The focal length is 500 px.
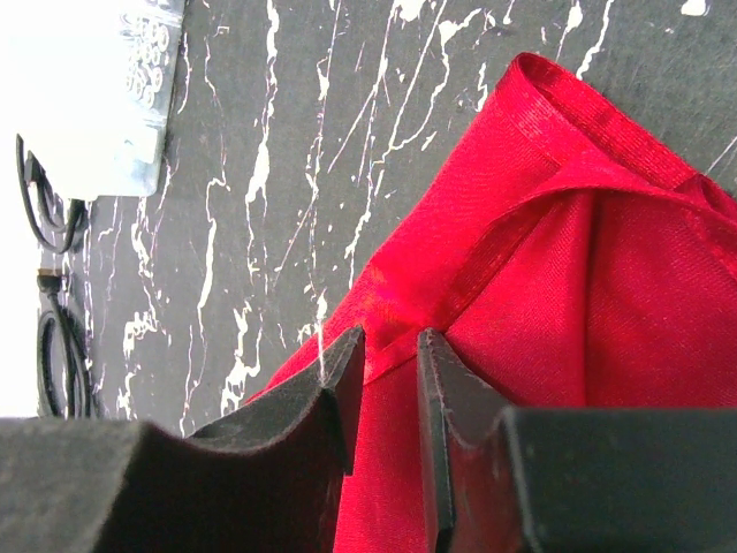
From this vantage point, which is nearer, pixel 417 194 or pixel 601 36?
pixel 601 36

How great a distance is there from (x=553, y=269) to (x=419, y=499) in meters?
0.077

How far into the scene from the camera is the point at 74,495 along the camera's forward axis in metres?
0.033

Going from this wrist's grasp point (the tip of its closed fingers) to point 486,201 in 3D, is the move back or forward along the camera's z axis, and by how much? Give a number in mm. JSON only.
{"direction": "back", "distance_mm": 27}

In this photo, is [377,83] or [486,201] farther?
[377,83]

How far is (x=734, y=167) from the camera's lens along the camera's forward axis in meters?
0.094

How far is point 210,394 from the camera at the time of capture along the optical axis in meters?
0.270

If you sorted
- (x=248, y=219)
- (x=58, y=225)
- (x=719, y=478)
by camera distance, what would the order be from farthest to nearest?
(x=58, y=225) → (x=248, y=219) → (x=719, y=478)

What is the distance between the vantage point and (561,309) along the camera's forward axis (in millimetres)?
110

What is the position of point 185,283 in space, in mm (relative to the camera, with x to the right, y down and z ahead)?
(-99, 4, 281)

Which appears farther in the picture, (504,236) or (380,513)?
(380,513)

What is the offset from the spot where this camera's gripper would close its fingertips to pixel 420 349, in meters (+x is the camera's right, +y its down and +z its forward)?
(0.008, 0.000, -0.021)

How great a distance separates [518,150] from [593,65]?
0.090 feet

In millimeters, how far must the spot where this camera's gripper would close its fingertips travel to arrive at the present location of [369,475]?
41

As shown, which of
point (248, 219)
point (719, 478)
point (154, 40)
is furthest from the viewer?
point (154, 40)

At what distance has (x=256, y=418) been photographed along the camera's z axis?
3.26 inches

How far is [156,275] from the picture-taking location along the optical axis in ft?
1.024

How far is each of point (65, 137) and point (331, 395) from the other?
10.11 inches

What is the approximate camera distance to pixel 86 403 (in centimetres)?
42.5

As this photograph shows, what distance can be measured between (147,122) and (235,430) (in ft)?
0.832

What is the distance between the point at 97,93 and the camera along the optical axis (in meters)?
0.276

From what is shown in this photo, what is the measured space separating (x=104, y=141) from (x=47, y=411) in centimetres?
37.2

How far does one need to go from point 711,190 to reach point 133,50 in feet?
0.918

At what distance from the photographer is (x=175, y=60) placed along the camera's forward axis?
27.4 cm

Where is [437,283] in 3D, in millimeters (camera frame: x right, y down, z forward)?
(19, 2, 135)

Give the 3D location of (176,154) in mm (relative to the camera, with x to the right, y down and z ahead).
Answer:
(-103, -66, 280)

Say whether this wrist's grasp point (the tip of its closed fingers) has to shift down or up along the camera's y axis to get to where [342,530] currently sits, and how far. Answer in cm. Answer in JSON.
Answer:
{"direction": "down", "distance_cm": 5.9}
